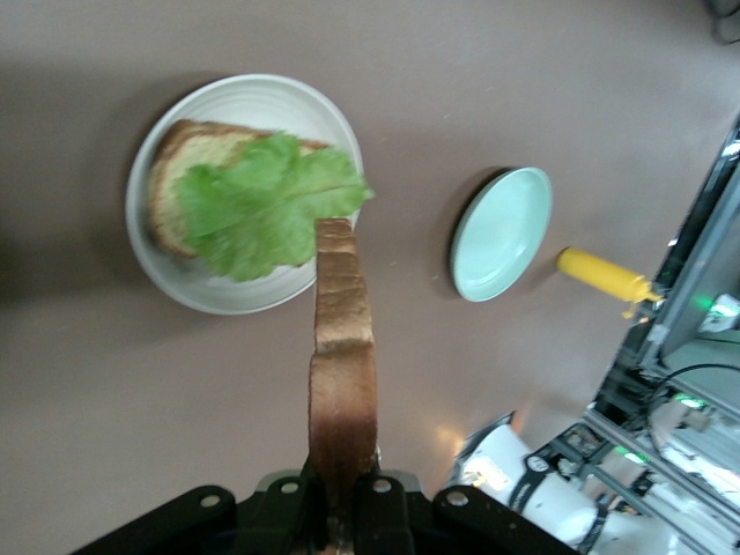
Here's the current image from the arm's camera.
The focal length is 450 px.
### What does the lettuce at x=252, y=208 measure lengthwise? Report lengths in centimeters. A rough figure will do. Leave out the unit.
16

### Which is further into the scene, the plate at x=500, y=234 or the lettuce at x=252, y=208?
plate

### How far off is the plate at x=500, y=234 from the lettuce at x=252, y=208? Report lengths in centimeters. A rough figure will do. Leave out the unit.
41

